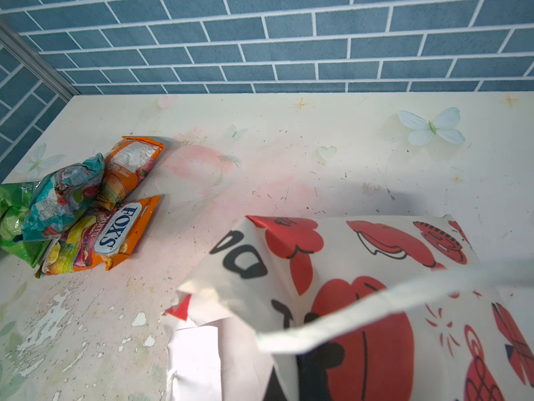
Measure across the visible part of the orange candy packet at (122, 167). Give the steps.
Actual size: about 7.5 cm
Opposite edges: (107, 156), (141, 181)
Size in pixels = sqrt((141 - 107)^2 + (181 - 156)^2) = 42 px
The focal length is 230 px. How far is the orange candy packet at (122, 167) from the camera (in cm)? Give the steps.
Depth = focal length * actual size / size in pixels = 230 * 7.5 / 42 = 41.1 cm
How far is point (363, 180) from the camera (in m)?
0.373
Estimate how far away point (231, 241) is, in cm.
10.3
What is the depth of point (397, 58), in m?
0.419
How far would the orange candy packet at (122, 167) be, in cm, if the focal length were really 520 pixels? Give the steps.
Depth = focal length * actual size / size in pixels = 520 * 7.5 / 42 = 92.9 cm
